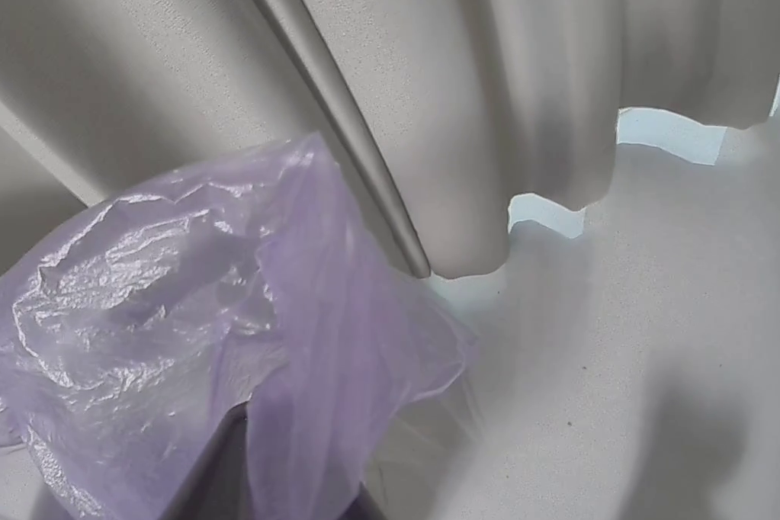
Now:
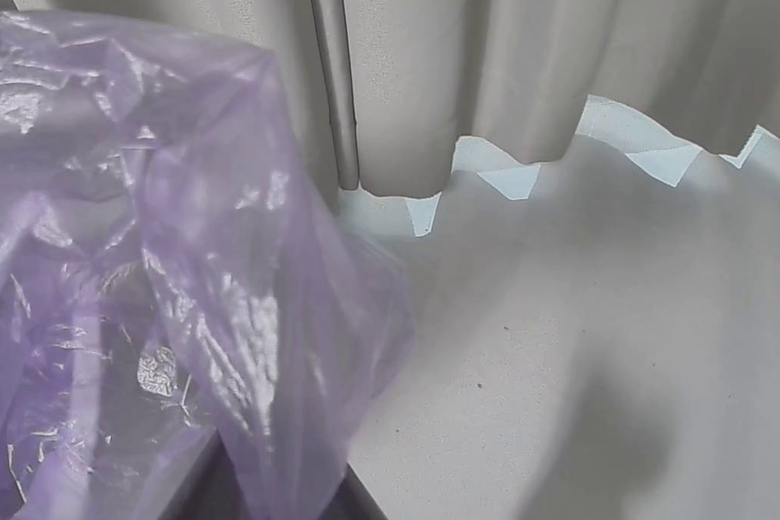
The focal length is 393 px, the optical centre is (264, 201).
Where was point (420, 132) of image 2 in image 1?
[474, 228]
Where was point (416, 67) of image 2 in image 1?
[459, 187]
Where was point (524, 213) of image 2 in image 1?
[582, 254]
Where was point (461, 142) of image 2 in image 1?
[512, 203]
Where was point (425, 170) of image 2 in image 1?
[486, 251]
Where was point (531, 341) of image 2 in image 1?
[607, 374]
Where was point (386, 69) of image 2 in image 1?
[433, 195]
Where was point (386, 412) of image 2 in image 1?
[495, 464]
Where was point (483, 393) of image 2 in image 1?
[573, 429]
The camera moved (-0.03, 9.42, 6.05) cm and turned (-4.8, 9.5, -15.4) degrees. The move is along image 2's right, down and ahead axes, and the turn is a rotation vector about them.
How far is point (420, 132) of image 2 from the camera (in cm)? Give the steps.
In image 1: (474, 228)
Lens distortion: too large to triangulate
Estimated depth ≈ 30.1 cm
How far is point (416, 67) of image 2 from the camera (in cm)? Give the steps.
In image 1: (459, 187)
Lens distortion: too large to triangulate
Estimated depth ≈ 26.1 cm
